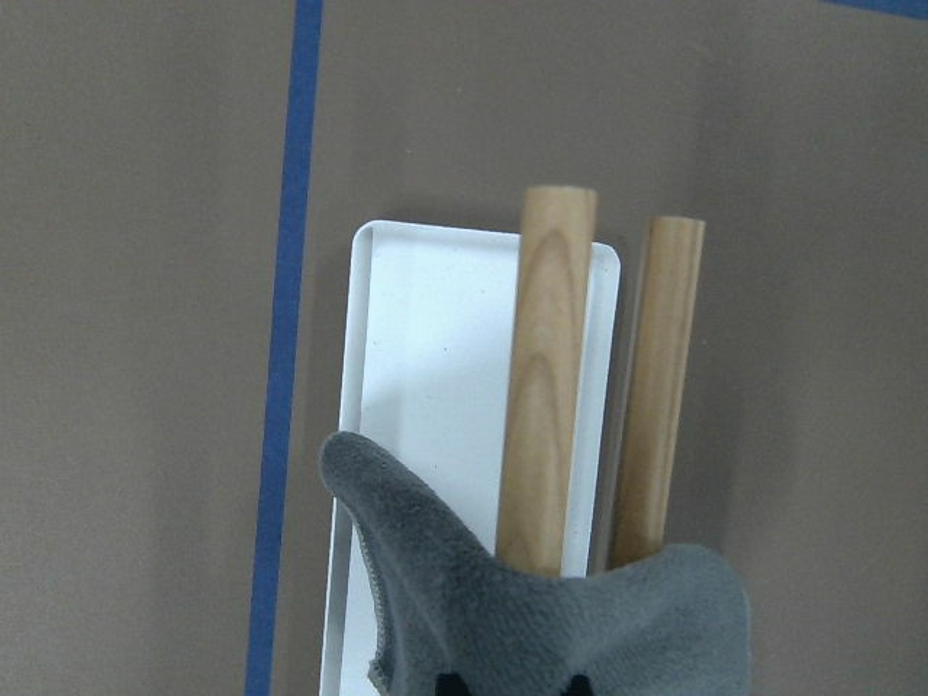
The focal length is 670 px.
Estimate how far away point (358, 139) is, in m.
0.256
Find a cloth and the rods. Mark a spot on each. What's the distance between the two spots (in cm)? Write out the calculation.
Cloth: pixel (551, 622), depth: about 12.5 cm
Rods: pixel (548, 376), depth: about 15.7 cm
Offset in the image plane: about 4.5 cm
Depth offset = 15.7 - 12.5 = 3.2 cm
Straight-line distance = sqrt(offset in the image plane^2 + depth offset^2) = sqrt(4.5^2 + 3.2^2) = 5.5 cm
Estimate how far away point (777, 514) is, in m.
0.295
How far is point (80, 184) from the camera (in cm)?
24.5
